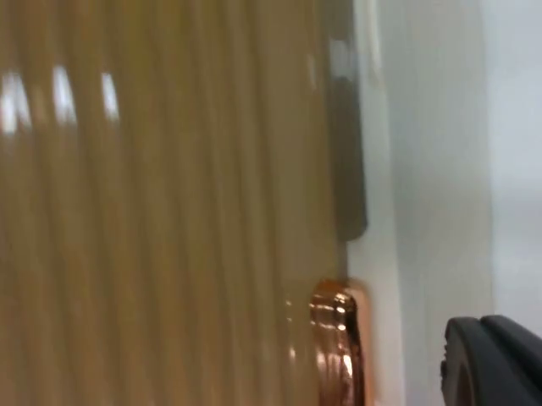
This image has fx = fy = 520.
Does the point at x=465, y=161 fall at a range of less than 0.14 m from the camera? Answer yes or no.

no

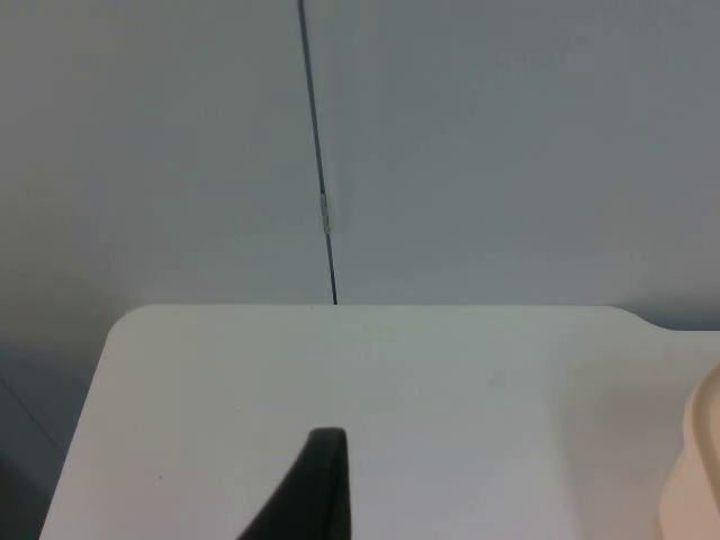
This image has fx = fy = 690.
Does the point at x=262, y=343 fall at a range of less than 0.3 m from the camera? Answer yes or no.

no

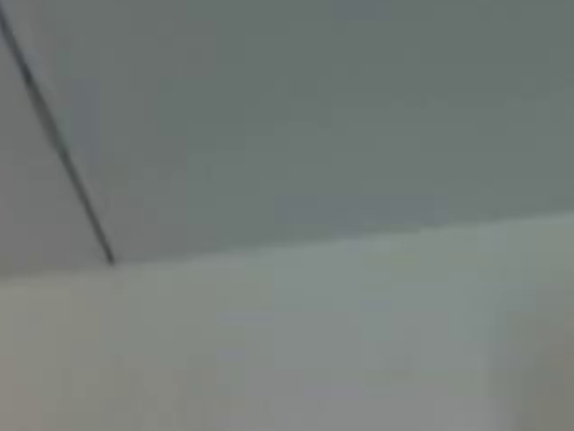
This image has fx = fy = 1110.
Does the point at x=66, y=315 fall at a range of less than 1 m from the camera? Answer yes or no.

yes

